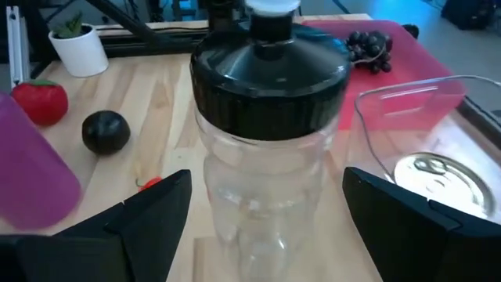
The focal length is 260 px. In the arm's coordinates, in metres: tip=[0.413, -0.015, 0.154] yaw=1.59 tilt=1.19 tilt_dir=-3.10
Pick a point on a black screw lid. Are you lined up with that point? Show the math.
Black screw lid: pixel (296, 100)
Spot straight below the gripper: (273, 181)
Error right in the picture ≈ 0.007 m
Error up in the picture ≈ 0.000 m
Picture right, in the arm's axes = (cos(yaw), sin(yaw)) = (cos(1.59), sin(1.59)) = (-0.019, 1.000)
Picture up, in the arm's axes = (-sin(yaw), cos(yaw)) = (-1.000, -0.019)
Move = error right × picture right + error up × picture up = 0.007 × (-0.019, 1.000) + 0.000 × (-1.000, -0.019) = (0.000, 0.007) m
Target = tip + move = (0.413, -0.015) + (0.000, 0.007) = (0.413, -0.008) m
Length of the move = √(0.000² + 0.007²) = 0.007 m
Lined up (within 0.02 m)? 0.007 < 0.02, so yes
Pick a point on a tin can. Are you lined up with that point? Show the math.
Tin can: pixel (430, 175)
Spot straight below the gripper: (273, 181)
Error right in the picture ≈ 0.169 m
Error up in the picture ≈ 0.098 m
Picture right, in the arm's axes = (cos(yaw), sin(yaw)) = (cos(1.59), sin(1.59)) = (-0.019, 1.000)
Picture up, in the arm's axes = (-sin(yaw), cos(yaw)) = (-1.000, -0.019)
Move = error right × picture right + error up × picture up = 0.169 × (-0.019, 1.000) + 0.098 × (-1.000, -0.019) = (-0.101, 0.167) m
Target = tip + move = (0.413, -0.015) + (-0.101, 0.167) = (0.312, 0.152) m
Length of the move = √((-0.101)² + 0.167²) = 0.195 m
Lined up (within 0.02 m)? 0.195 ≥ 0.02, so no
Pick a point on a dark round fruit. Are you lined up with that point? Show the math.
Dark round fruit: pixel (105, 126)
Spot straight below the gripper: (273, 181)
Error right in the picture ≈ -0.196 m
Error up in the picture ≈ 0.178 m
Picture right, in the arm's axes = (cos(yaw), sin(yaw)) = (cos(1.59), sin(1.59)) = (-0.019, 1.000)
Picture up, in the arm's axes = (-sin(yaw), cos(yaw)) = (-1.000, -0.019)
Move = error right × picture right + error up × picture up = -0.196 × (-0.019, 1.000) + 0.178 × (-1.000, -0.019) = (-0.174, -0.199) m
Target = tip + move = (0.413, -0.015) + (-0.174, -0.199) = (0.239, -0.214) m
Length of the move = √((-0.174)² + (-0.199)²) = 0.264 m
Lined up (within 0.02 m)? 0.264 ≥ 0.02, so no
